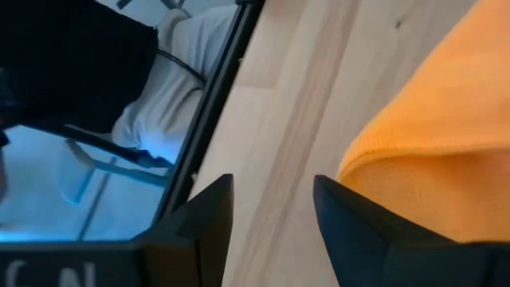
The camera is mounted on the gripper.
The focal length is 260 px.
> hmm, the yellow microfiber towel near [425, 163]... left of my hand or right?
That's right.
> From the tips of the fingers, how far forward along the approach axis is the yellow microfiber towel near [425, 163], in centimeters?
Around 1.6 centimeters to go.
